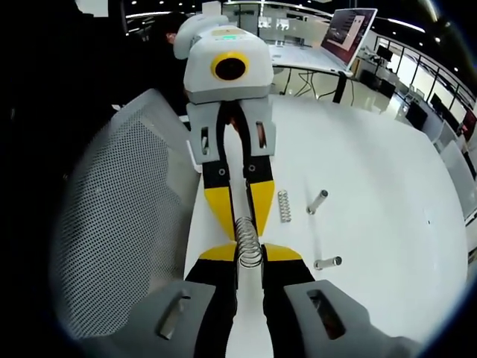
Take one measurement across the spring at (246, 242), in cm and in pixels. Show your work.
Real size ≈ 1.8 cm
Opposite edges: (236, 243), (259, 241)
Size in pixels = √((259 - 236)² + (243 - 241)²) = 23 px
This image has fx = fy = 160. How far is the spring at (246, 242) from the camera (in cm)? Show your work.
Depth = focal length × real size / size in pixels = 160 × 1.8 / 23 = 12.5 cm
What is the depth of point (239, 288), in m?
0.177
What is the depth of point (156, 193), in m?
0.220
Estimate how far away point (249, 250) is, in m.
0.115
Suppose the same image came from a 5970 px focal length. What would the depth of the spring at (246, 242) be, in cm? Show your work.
Depth = focal length × real size / size in pixels = 5970 × 1.8 / 23 = 467.2 cm
